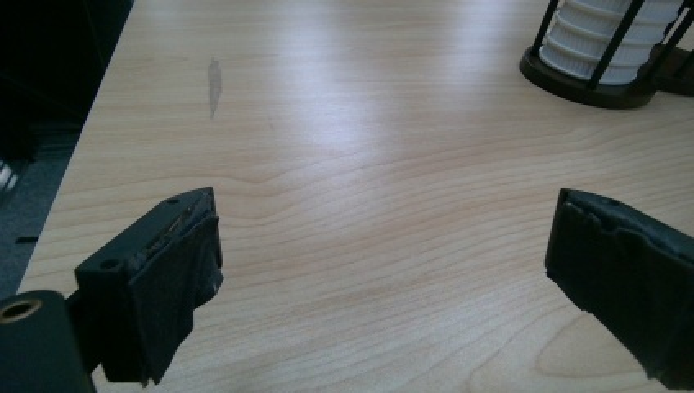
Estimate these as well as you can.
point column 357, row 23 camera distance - 37.7 cm.
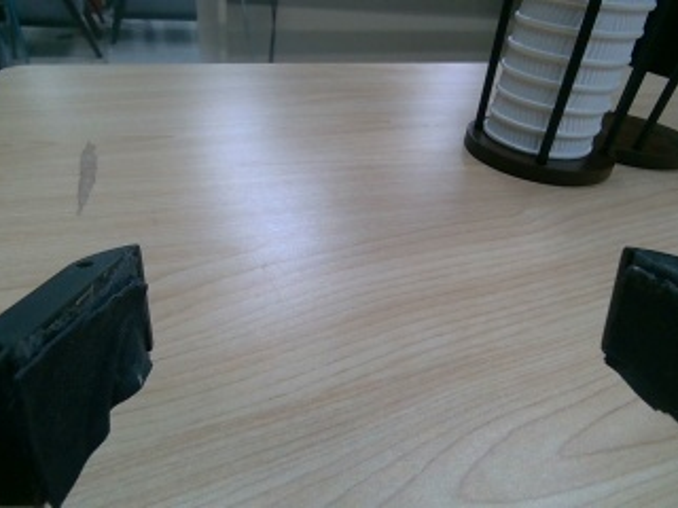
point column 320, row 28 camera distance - 154.5 cm.
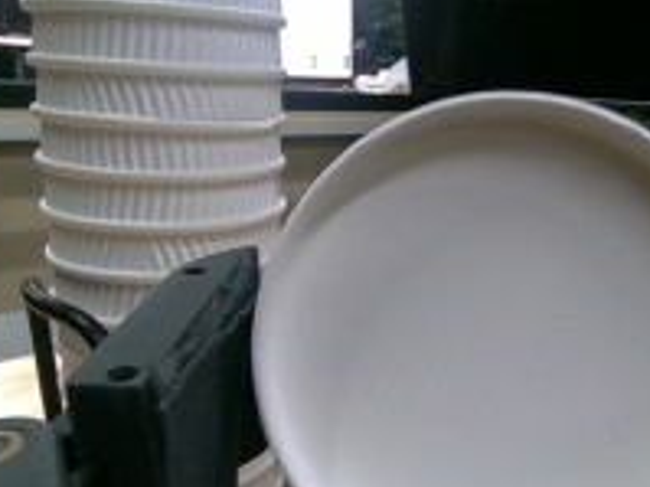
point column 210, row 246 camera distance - 22.8 cm.
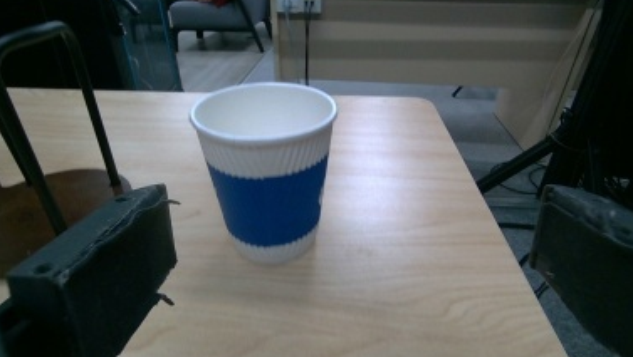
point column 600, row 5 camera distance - 128.1 cm.
